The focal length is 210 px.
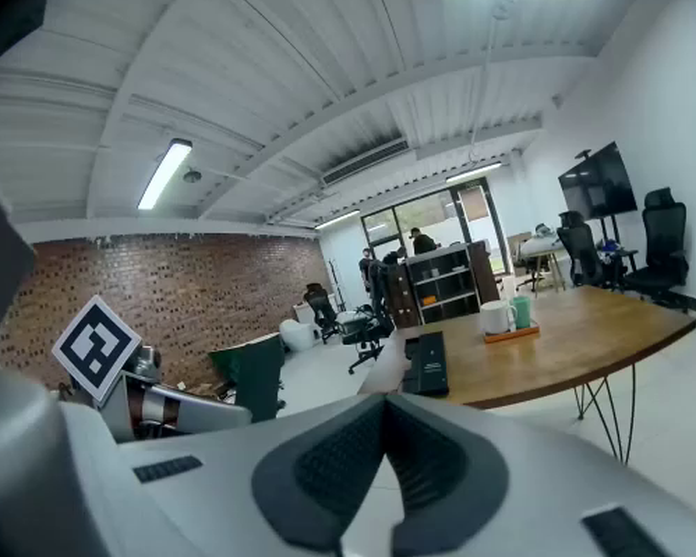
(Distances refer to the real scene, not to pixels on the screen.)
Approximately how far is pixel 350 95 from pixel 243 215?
280.9 centimetres

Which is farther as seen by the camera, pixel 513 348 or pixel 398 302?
pixel 398 302

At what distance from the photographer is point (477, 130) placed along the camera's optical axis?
248.7 centimetres

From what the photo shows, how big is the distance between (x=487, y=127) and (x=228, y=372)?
200.89 inches

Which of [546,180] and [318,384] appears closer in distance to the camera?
[318,384]

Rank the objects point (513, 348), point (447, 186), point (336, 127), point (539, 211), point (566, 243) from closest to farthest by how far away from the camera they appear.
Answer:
1. point (513, 348)
2. point (566, 243)
3. point (336, 127)
4. point (539, 211)
5. point (447, 186)

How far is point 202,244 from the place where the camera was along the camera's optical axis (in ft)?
9.70

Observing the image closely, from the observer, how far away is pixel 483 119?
7.205 feet

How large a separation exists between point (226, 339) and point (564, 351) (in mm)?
3509

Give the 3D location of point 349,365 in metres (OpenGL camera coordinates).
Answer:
(-0.001, -1.005, -2.340)

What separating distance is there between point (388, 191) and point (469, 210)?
1768 millimetres

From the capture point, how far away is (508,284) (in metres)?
3.13

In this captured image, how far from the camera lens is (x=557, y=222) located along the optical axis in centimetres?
232.6

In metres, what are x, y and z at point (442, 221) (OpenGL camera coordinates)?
(1.927, 1.212, -3.996)

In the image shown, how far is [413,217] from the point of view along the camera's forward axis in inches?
165.77

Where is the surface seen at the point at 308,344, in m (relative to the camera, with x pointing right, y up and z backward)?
(-0.695, -1.129, -3.571)

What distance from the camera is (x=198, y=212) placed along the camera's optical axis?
2.92m

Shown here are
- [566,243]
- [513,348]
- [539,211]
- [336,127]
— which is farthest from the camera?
[539,211]

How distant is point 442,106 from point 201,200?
3487mm

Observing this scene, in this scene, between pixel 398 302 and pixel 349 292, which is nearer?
pixel 398 302

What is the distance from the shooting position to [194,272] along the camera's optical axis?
2749mm

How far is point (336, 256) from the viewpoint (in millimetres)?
4798

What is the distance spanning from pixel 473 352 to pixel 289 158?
2.97 metres
